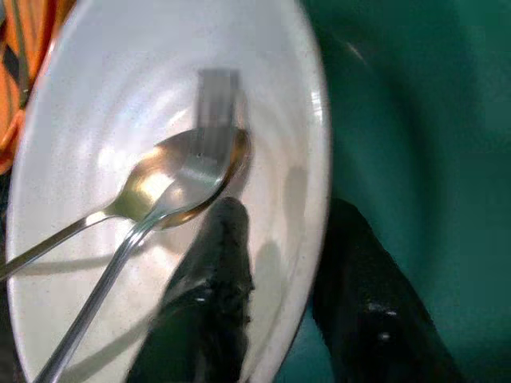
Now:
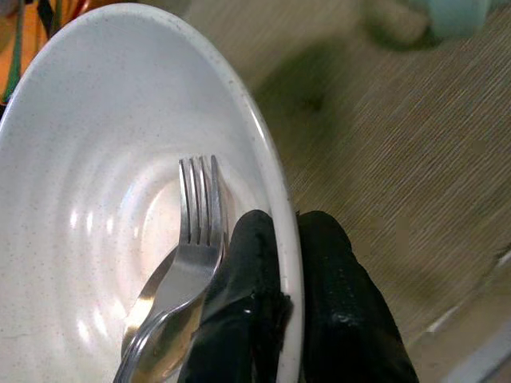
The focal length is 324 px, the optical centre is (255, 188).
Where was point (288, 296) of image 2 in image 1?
moved
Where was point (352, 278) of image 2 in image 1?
on the gripper
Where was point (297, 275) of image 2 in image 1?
moved
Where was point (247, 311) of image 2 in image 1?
on the gripper
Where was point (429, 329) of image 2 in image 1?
out of view
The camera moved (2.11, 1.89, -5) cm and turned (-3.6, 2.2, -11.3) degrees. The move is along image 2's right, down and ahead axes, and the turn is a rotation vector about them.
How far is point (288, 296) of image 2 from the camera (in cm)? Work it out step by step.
In image 1: it moved, so can't triangulate
Depth ≈ 6.2 cm
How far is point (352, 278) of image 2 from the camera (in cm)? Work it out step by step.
In image 1: it moves with the camera, so can't triangulate
Depth ≈ 6.4 cm
